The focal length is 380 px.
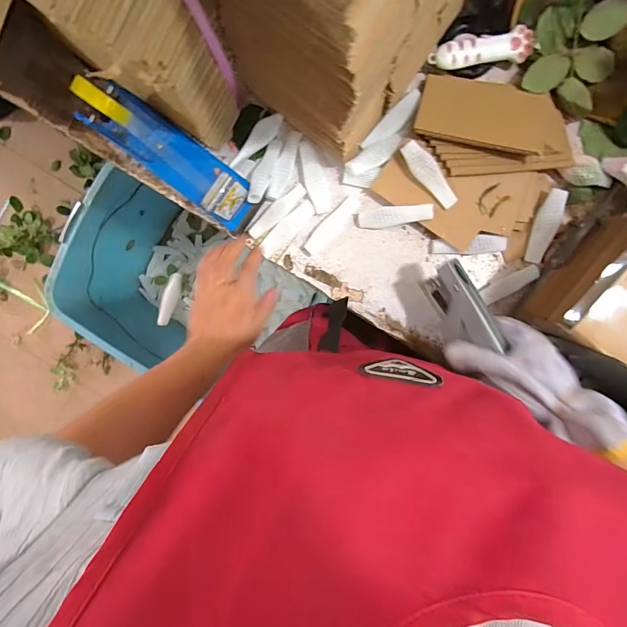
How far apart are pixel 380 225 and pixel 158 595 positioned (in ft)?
1.413

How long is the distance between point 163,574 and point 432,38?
1.660ft

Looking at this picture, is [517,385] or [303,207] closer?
[517,385]

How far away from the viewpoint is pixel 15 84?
1.382 feet

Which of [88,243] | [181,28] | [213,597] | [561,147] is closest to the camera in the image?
[213,597]

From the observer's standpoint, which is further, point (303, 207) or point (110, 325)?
point (110, 325)

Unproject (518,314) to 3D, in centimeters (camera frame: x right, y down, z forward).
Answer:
(24.9, 0.1, 46.3)

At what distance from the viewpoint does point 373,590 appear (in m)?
0.121

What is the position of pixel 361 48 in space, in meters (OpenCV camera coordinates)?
(0.034, -0.185, 0.272)

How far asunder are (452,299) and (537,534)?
12.14 inches

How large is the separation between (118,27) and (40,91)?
0.826ft

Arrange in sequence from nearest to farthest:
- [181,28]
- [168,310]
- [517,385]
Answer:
[181,28] → [517,385] → [168,310]

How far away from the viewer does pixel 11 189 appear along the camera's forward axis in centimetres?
143.2

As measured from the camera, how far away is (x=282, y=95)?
392mm

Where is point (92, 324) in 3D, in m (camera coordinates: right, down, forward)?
(-0.596, 0.030, 1.048)

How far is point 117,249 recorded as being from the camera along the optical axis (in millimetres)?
1156

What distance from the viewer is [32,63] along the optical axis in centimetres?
42.4

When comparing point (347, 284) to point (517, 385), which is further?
point (347, 284)

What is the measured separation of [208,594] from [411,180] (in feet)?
1.476

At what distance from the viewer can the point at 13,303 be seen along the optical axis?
1450mm

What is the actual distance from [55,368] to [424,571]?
1.630 meters

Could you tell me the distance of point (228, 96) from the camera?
0.430 metres

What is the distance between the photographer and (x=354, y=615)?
117 millimetres
